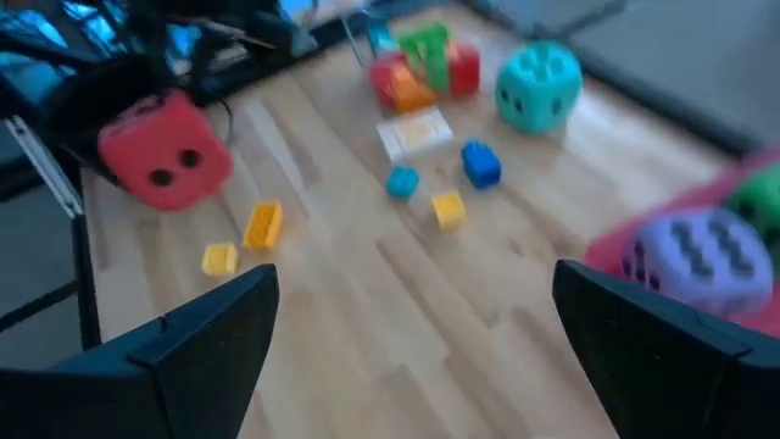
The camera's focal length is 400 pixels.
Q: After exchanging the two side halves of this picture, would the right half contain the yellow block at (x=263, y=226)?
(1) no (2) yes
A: (2) yes
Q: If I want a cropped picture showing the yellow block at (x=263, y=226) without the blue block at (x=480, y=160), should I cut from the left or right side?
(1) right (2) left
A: (1) right
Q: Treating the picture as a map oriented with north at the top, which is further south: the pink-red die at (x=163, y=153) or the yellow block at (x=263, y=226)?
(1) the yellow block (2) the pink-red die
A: (1) the yellow block
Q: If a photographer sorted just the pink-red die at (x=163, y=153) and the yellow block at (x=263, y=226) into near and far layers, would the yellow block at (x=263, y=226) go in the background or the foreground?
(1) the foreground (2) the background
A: (2) the background
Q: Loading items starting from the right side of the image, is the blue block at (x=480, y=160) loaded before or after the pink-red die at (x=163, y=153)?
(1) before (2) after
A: (1) before
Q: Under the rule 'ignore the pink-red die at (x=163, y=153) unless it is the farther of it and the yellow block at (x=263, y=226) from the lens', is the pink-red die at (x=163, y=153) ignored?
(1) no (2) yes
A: (2) yes
